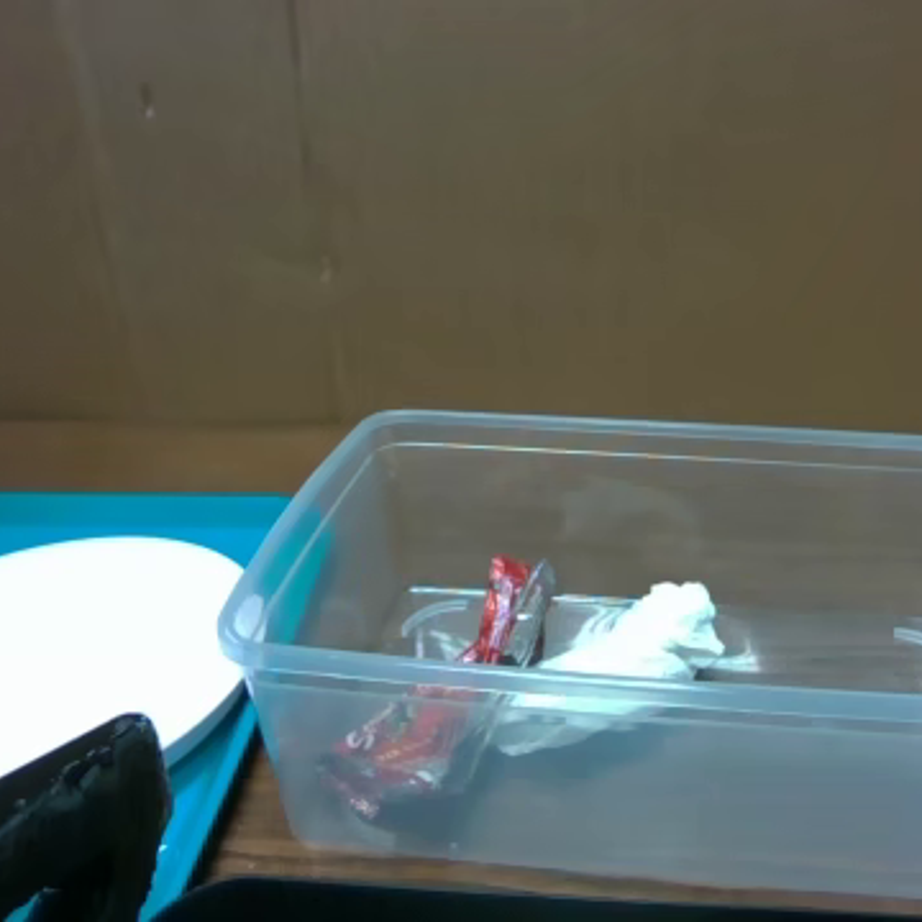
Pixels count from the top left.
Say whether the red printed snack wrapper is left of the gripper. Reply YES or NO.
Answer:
YES
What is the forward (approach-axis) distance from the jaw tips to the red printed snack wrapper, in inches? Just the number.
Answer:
5.3
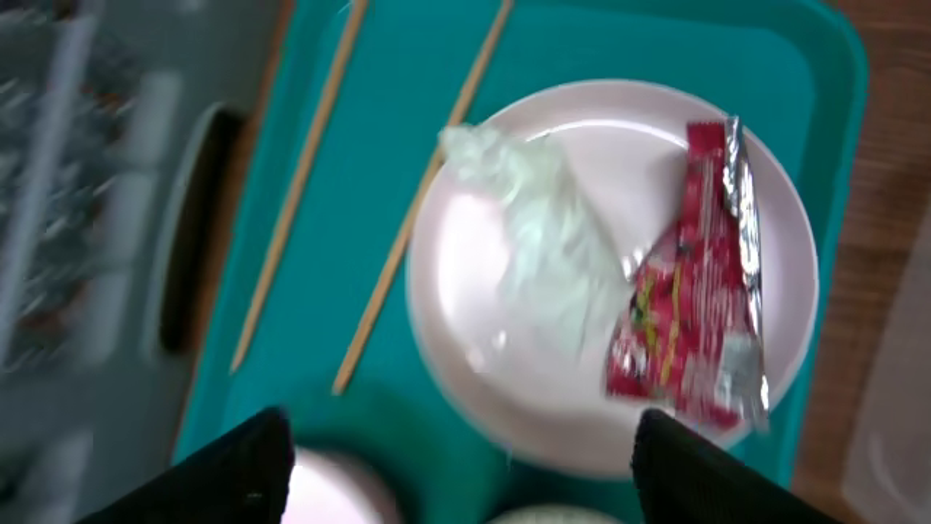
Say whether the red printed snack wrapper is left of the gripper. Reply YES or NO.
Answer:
NO
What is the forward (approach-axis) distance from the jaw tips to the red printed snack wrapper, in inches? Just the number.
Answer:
4.4
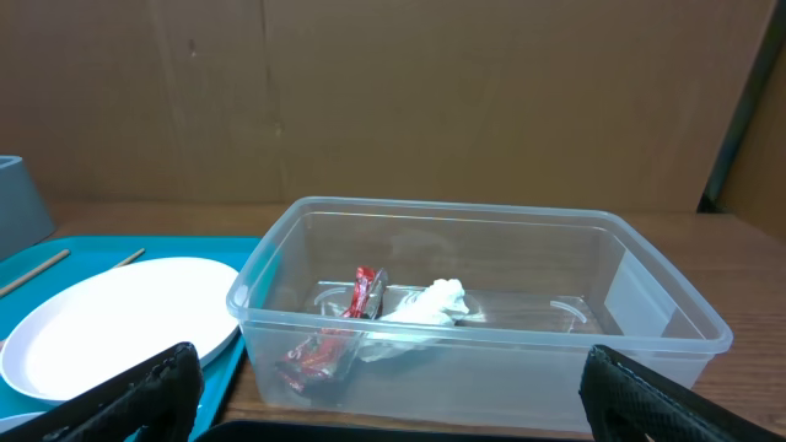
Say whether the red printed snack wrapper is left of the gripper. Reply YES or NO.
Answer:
YES
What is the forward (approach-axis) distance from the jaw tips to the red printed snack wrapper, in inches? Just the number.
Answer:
5.2
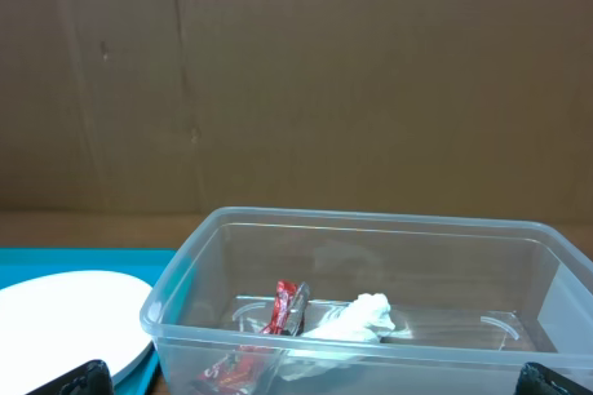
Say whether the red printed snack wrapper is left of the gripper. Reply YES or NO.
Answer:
YES
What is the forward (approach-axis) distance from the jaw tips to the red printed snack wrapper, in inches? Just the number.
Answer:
5.3
